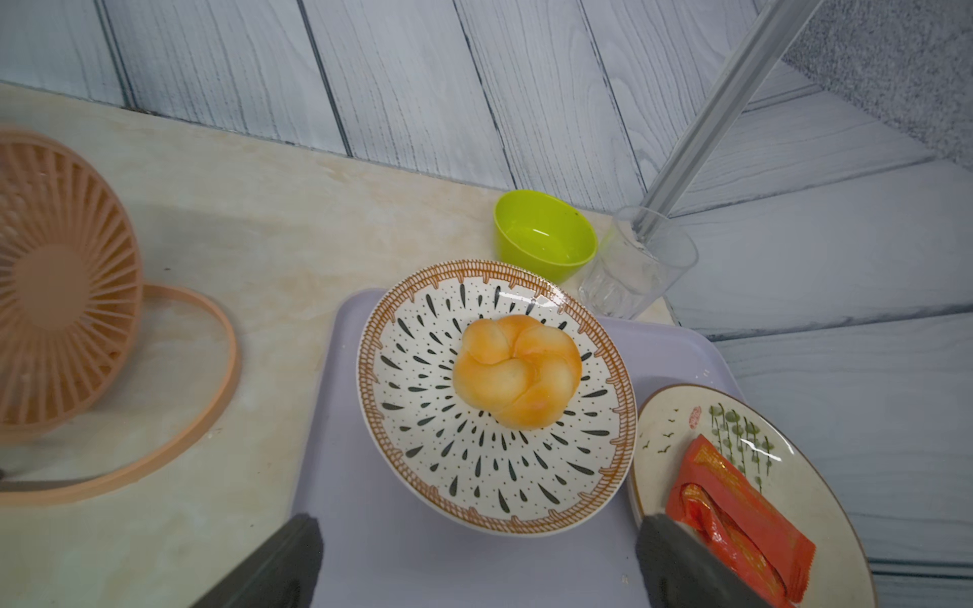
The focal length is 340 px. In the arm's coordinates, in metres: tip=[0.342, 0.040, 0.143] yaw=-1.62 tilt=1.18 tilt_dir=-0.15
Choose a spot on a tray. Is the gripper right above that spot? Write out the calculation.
Tray: pixel (400, 556)
Spot straight below the gripper: (430, 576)
Offset right in the picture ≈ -0.018 m
Offset up in the picture ≈ 0.008 m
Picture right, in the arm's axes = (cos(yaw), sin(yaw)) = (cos(-1.62), sin(-1.62)) = (-0.049, -0.999)
Picture up, in the arm's axes = (-sin(yaw), cos(yaw)) = (0.999, -0.049)
Move = offset right × picture right + offset up × picture up = -0.018 × (-0.049, -0.999) + 0.008 × (0.999, -0.049) = (0.009, 0.018) m
Goal = tip + move = (0.342, 0.040) + (0.009, 0.018) = (0.351, 0.058) m
Distance to move = √(0.009² + 0.018²) = 0.02012 m
Lined up (within 0.02 m)? 0.02012 ≥ 0.02, so no
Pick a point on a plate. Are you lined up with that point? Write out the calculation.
Plate: pixel (511, 482)
Spot straight below the gripper: (430, 576)
Offset right in the picture ≈ 0.046 m
Offset up in the picture ≈ 0.047 m
Picture right, in the arm's axes = (cos(yaw), sin(yaw)) = (cos(-1.62), sin(-1.62)) = (-0.049, -0.999)
Picture up, in the arm's axes = (-sin(yaw), cos(yaw)) = (0.999, -0.049)
Move = offset right × picture right + offset up × picture up = 0.046 × (-0.049, -0.999) + 0.047 × (0.999, -0.049) = (0.045, -0.048) m
Goal = tip + move = (0.342, 0.040) + (0.045, -0.048) = (0.387, -0.008) m
Distance to move = √(0.045² + (-0.048)²) = 0.066 m
Lined up (within 0.02 m)? 0.066 ≥ 0.02, so no
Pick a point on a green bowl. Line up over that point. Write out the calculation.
Green bowl: pixel (545, 235)
Spot straight below the gripper: (430, 576)
Offset right in the picture ≈ 0.099 m
Offset up in the picture ≈ 0.308 m
Picture right, in the arm's axes = (cos(yaw), sin(yaw)) = (cos(-1.62), sin(-1.62)) = (-0.049, -0.999)
Picture up, in the arm's axes = (-sin(yaw), cos(yaw)) = (0.999, -0.049)
Move = offset right × picture right + offset up × picture up = 0.099 × (-0.049, -0.999) + 0.308 × (0.999, -0.049) = (0.303, -0.114) m
Goal = tip + move = (0.342, 0.040) + (0.303, -0.114) = (0.645, -0.074) m
Distance to move = √(0.303² + (-0.114)²) = 0.324 m
Lined up before moving (within 0.02 m)? 0.324 ≥ 0.02, so no
